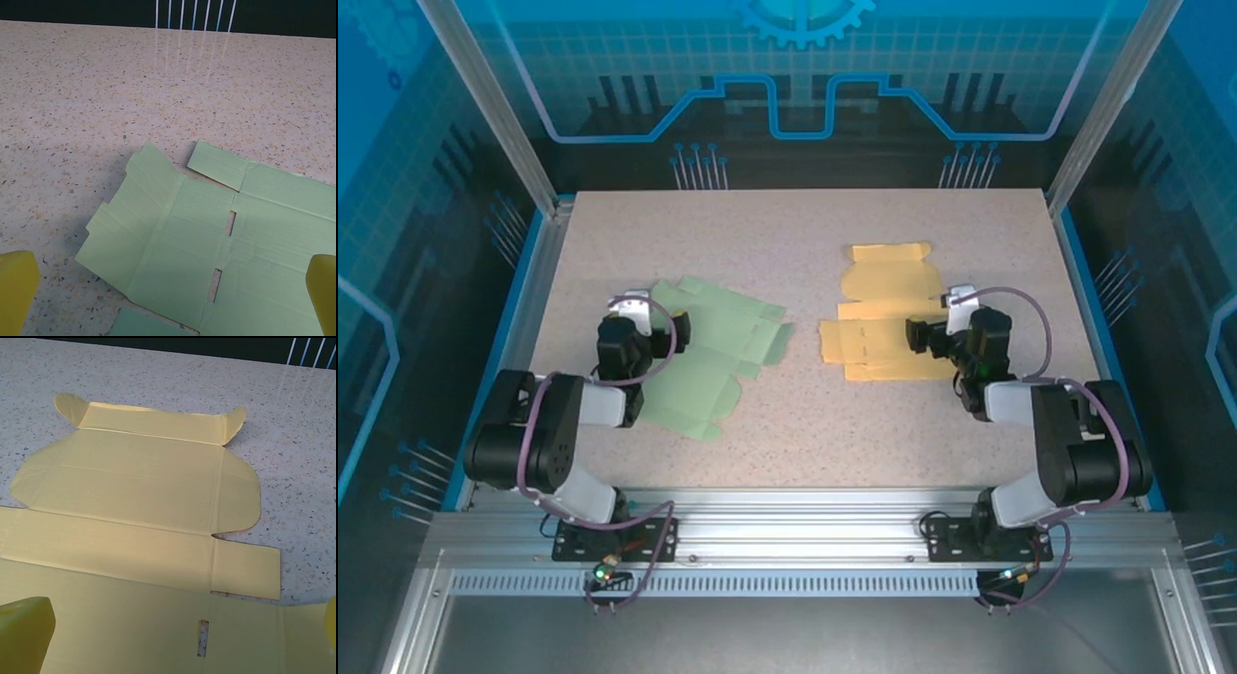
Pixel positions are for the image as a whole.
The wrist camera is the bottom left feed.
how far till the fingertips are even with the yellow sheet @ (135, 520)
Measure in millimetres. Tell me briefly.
118 millimeters forward.
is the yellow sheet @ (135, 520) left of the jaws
yes
